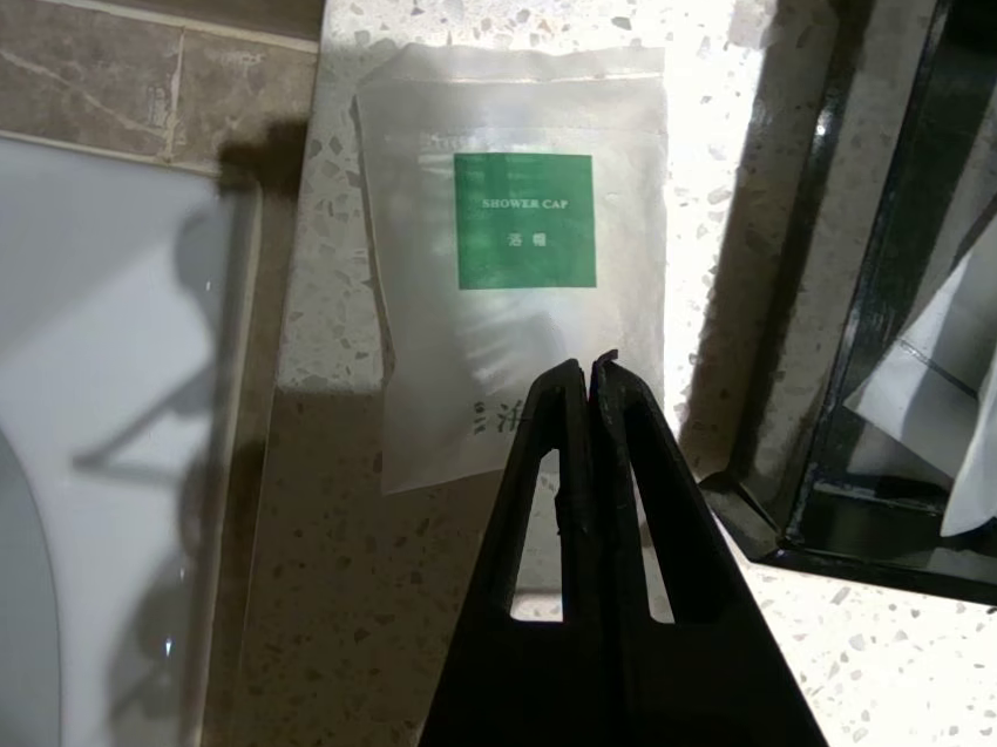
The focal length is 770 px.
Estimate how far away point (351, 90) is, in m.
0.167
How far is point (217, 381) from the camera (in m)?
0.406
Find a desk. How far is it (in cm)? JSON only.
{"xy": [945, 719], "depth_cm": 20.6}
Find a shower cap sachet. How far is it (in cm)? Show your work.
Position in the image: (514, 263)
Edges: (375, 270), (664, 250)
Size in the image = √((664 - 375)² + (270 - 250)²) = 290 px
Actual size ≈ 6.4 cm
Distance from the camera = focal length × actual size / size in the image = 770 × 6.4 / 290 = 17.0 cm
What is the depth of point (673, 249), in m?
0.177
